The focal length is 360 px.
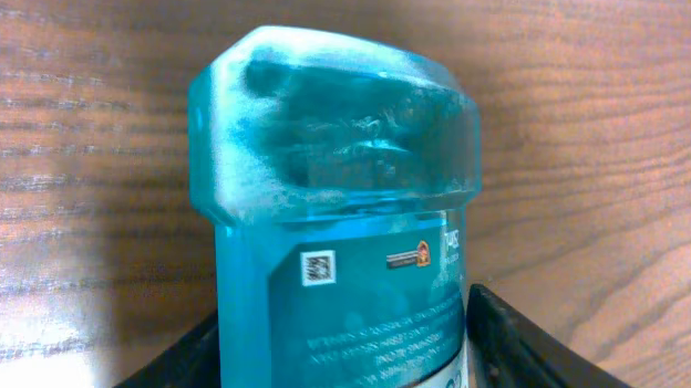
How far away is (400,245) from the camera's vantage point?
0.071 metres

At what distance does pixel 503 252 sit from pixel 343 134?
91 millimetres

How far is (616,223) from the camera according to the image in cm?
15.6

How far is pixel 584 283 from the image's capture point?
0.485 feet

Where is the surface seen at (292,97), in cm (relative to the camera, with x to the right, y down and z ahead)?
(-0.9, -1.7, 6.4)

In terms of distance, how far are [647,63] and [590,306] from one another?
113 mm

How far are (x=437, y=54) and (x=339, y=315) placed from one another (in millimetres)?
92

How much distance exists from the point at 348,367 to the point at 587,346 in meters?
0.133

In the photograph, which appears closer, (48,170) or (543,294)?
(48,170)

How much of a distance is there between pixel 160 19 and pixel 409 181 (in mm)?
71

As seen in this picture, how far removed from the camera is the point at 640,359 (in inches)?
6.40

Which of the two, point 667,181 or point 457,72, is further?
point 667,181

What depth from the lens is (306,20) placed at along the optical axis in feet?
0.329

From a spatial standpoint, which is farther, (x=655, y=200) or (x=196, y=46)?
(x=655, y=200)

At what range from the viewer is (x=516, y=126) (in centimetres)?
13.2

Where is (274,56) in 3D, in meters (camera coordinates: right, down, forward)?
(-0.013, -0.024, 0.064)

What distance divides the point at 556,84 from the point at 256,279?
0.451 feet

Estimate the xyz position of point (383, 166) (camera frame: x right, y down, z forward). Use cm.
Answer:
(0.7, -0.5, 7.1)

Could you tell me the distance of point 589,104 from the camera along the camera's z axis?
0.487ft

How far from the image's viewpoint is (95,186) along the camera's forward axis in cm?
8.0

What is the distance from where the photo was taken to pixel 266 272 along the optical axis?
0.064 metres

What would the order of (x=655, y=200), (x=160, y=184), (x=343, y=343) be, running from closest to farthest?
1. (x=343, y=343)
2. (x=160, y=184)
3. (x=655, y=200)

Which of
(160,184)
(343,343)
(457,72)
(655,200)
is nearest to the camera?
(343,343)
